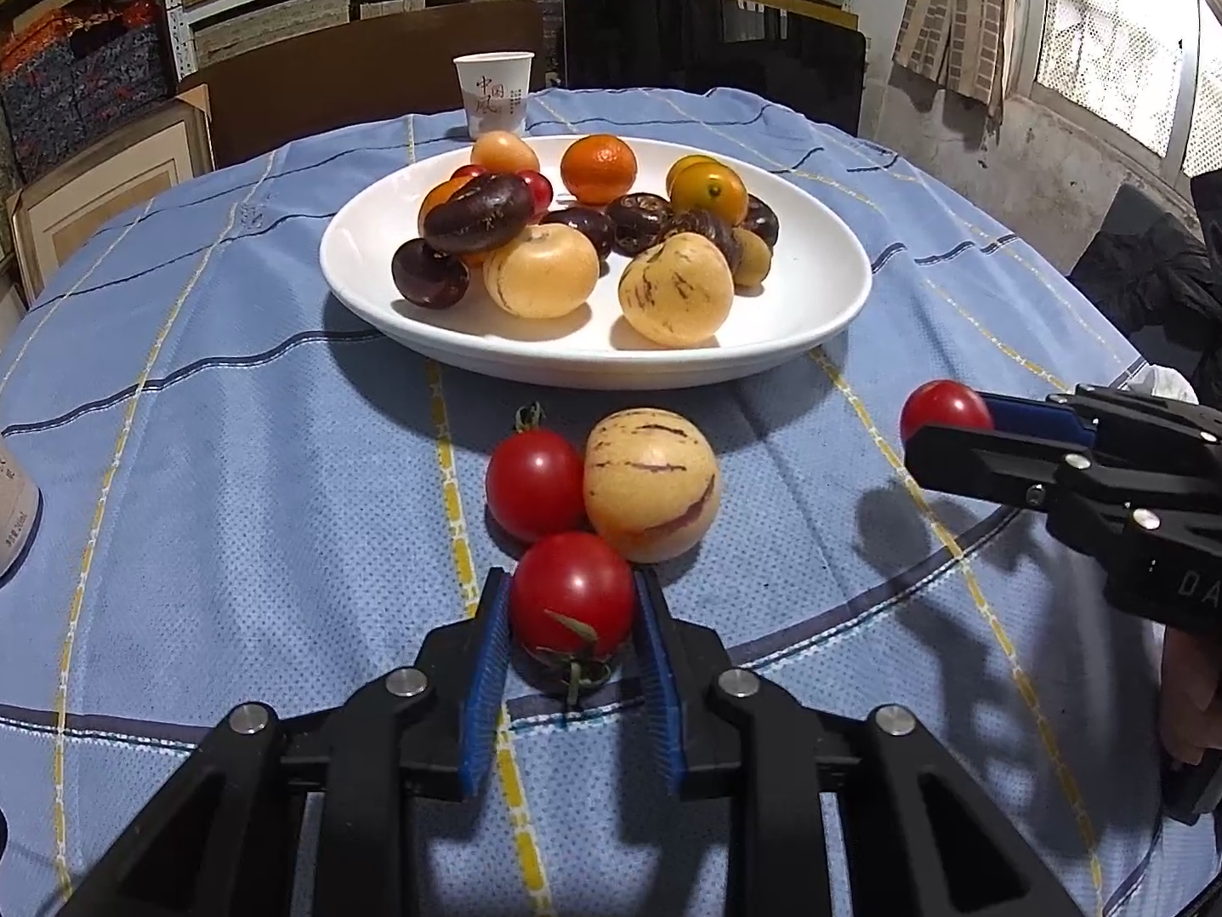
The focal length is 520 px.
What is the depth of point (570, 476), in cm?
13.3
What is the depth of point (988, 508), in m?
0.15
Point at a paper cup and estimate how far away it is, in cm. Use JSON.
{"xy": [491, 92], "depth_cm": 37.7}
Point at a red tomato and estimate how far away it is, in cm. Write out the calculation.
Position in the image: (568, 589)
Opposite edges: (519, 560), (625, 642)
Span in pixels = sqrt((625 - 519)**2 + (642 - 560)**2) = 134 px
Actual span ~ 2.9 cm
Distance = focal length * actual span / span in pixels = 520 * 2.9 / 134 = 11.3 cm
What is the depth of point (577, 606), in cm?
10.4
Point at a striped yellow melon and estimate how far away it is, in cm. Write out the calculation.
Position in the image: (650, 481)
Opposite edges: (582, 485), (721, 485)
Span in pixels = 721 - 582 = 139 px
Actual span ~ 3.5 cm
Distance = focal length * actual span / span in pixels = 520 * 3.5 / 139 = 13.1 cm
